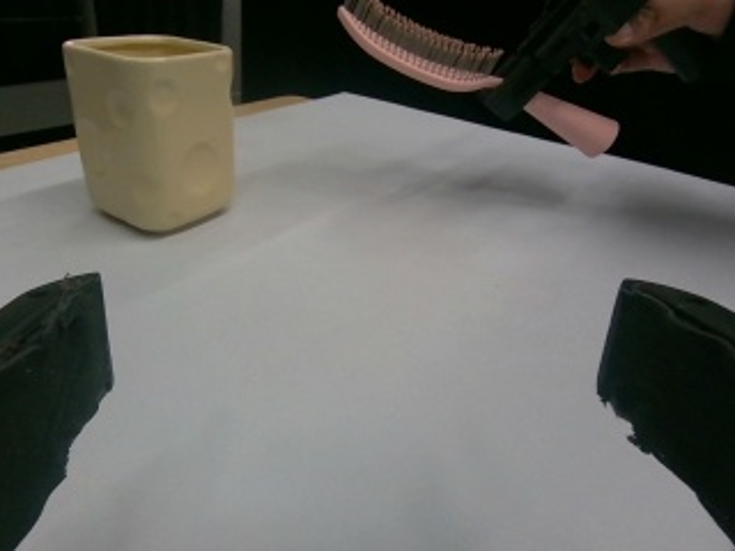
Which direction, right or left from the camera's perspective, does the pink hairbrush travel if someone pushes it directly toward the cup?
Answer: Left.
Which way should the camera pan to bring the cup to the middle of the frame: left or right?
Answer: Left.
